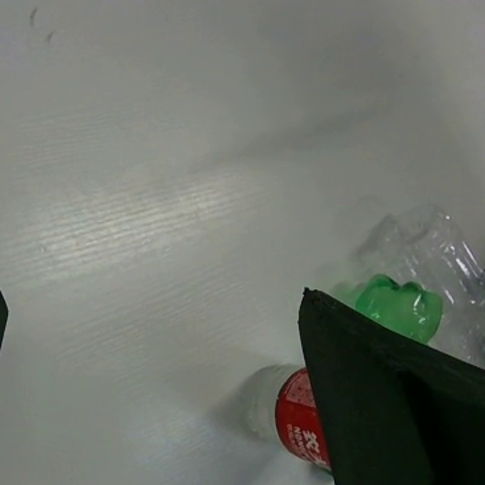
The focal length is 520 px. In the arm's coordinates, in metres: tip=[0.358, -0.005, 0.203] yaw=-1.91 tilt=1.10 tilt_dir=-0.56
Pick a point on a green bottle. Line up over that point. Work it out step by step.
Green bottle: at (407, 309)
Where the gripper would land: (40, 320)
Gap right in the image ~ 0.265 m
Gap up in the image ~ 0.006 m
Image right, in the arm's axes = (cos(yaw), sin(yaw)) = (cos(-1.91), sin(-1.91)) = (-0.333, -0.943)
Image up, in the arm's axes = (-sin(yaw), cos(yaw)) = (0.943, -0.333)
Move = gap right * image right + gap up * image up = 0.265 * (-0.333, -0.943) + 0.006 * (0.943, -0.333) = (-0.083, -0.252) m
Target = tip + move = (0.358, -0.005) + (-0.083, -0.252) = (0.275, -0.257) m
Distance to move = sqrt((-0.083)**2 + (-0.252)**2) = 0.265 m
Lined up before the move (within 0.02 m)? 0.265 >= 0.02, so no
